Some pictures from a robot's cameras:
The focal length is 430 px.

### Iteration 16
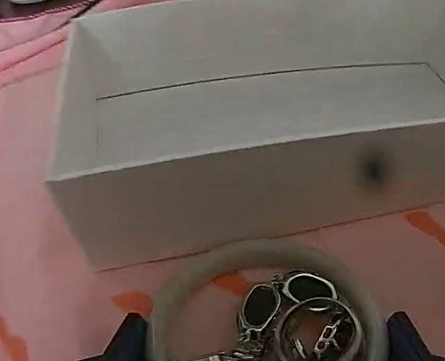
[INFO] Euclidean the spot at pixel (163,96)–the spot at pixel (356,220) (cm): 10.4
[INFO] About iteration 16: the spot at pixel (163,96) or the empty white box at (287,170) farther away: spot at pixel (163,96)
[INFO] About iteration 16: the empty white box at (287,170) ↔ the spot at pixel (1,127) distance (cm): 14.8

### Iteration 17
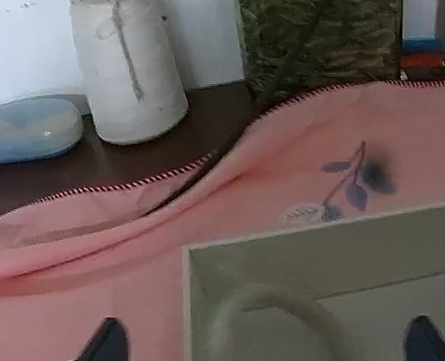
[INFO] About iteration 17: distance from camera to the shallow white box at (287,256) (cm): 16.0

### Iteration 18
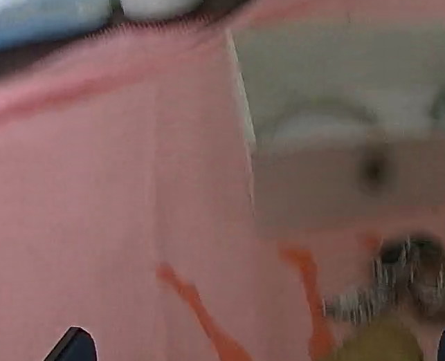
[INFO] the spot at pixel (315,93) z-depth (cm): 23.6
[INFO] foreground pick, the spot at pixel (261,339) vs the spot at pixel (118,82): spot at pixel (261,339)

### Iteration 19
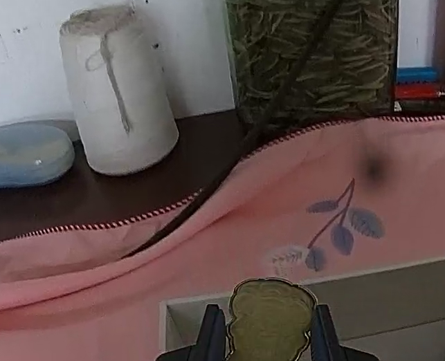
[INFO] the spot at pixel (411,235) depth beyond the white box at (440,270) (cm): 6.8

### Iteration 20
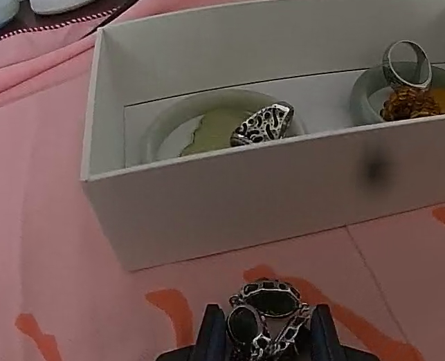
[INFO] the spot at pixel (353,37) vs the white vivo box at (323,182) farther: spot at pixel (353,37)
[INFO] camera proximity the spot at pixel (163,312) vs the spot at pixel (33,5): spot at pixel (163,312)

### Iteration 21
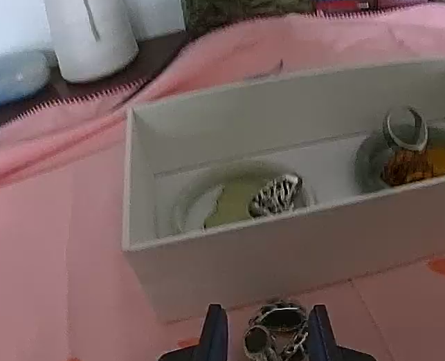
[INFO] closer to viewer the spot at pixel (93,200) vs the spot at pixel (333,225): spot at pixel (333,225)
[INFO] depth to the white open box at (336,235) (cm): 14.7
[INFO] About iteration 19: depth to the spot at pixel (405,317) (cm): 16.5
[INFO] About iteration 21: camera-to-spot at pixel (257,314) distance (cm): 16.0
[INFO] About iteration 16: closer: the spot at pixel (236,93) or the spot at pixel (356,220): spot at pixel (356,220)
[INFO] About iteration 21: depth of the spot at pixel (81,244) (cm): 20.6
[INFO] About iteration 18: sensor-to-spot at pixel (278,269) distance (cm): 16.2
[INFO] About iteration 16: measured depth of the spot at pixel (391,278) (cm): 13.4
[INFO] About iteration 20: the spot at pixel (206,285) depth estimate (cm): 13.8
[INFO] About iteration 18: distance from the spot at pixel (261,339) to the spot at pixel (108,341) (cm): 5.7
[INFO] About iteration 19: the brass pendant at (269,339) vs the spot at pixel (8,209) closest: brass pendant at (269,339)
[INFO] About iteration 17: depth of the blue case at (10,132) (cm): 32.5
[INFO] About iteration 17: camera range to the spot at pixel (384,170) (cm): 23.8
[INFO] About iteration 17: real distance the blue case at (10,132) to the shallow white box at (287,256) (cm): 27.2
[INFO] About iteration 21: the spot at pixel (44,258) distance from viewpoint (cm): 20.2
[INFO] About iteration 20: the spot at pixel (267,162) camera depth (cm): 11.7
